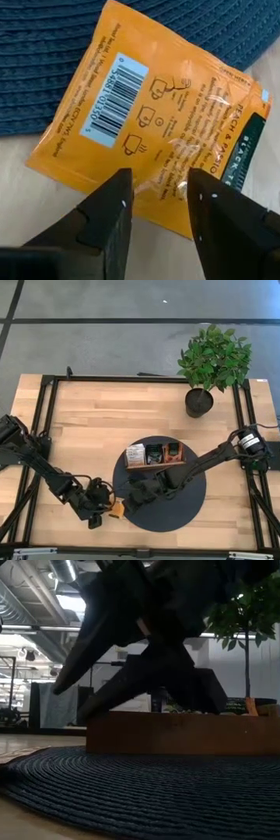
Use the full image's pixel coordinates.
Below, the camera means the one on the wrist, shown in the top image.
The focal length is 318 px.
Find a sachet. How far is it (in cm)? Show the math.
Position in the image: (147, 130)
Endpoints: (70, 82), (248, 171)
Size in the image = sqrt((248 - 70)**2 + (171 - 82)**2) = 199 px
Actual size ~ 7.0 cm
Depth = focal length * actual size / size in the image = 318 * 7.0 / 199 = 11.2 cm
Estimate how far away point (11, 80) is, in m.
0.109
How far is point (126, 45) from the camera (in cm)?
10.9
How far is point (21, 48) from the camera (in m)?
0.114
